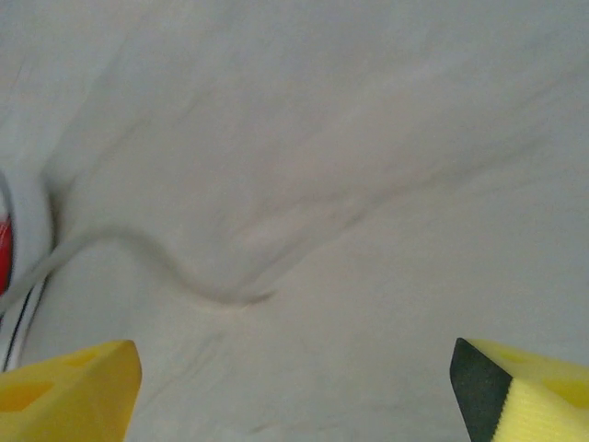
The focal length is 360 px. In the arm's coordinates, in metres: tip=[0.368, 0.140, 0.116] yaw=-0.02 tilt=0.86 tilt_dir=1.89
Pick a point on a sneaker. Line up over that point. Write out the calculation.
Sneaker: pixel (25, 216)
Spot straight below the gripper: (367, 353)
Gap right in the picture ≈ -0.242 m
Gap up in the picture ≈ 0.096 m
Picture right, in the arm's axes = (cos(yaw), sin(yaw)) = (cos(-0.02), sin(-0.02)) = (1.000, -0.020)
Picture up, in the arm's axes = (-sin(yaw), cos(yaw)) = (0.020, 1.000)
Move = gap right × picture right + gap up × picture up = -0.242 × (1.000, -0.020) + 0.096 × (0.020, 1.000) = (-0.240, 0.101) m
New position = tip + move = (0.368, 0.140) + (-0.240, 0.101) = (0.128, 0.241) m
Length of the move = √((-0.240)² + 0.101²) = 0.260 m
Lined up to begin with (within 0.02 m)? 0.260 ≥ 0.02, so no
